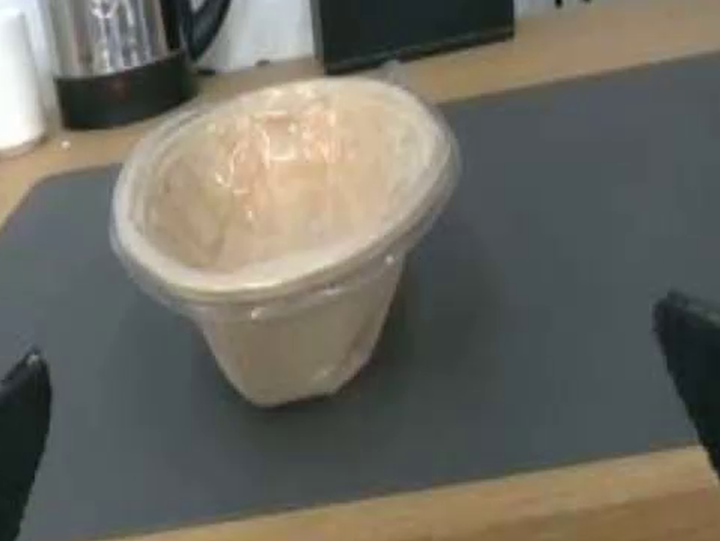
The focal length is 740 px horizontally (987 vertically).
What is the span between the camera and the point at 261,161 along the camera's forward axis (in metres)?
0.398

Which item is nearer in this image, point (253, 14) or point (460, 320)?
point (460, 320)

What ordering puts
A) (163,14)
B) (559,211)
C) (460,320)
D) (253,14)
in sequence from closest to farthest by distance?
1. (460,320)
2. (559,211)
3. (163,14)
4. (253,14)

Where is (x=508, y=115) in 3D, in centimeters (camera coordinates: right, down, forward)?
(10.8, -8.6, 56.3)

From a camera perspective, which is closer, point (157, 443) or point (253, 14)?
point (157, 443)

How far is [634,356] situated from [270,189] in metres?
0.188

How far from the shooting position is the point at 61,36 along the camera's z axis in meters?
0.683

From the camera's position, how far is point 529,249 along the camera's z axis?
1.276 feet

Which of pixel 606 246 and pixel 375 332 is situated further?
pixel 606 246

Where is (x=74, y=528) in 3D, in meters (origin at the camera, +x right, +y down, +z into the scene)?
(-0.104, 0.071, 0.258)

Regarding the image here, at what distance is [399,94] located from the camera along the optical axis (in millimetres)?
382

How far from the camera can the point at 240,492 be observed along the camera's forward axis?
0.867ft

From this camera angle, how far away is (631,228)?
0.393 meters

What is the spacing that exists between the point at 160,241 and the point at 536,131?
308mm

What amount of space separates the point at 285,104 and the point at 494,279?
0.456 ft

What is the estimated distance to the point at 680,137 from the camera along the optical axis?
48.4 centimetres

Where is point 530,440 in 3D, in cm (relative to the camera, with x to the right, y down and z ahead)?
(6.0, 4.6, 27.1)

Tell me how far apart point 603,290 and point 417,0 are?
17.28 inches

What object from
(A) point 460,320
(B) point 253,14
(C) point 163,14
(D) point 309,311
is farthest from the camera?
(B) point 253,14

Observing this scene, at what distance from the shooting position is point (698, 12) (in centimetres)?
73.8

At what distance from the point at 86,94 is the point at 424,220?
52.2 centimetres

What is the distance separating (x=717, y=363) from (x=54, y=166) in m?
0.606

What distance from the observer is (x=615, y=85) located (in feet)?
1.932
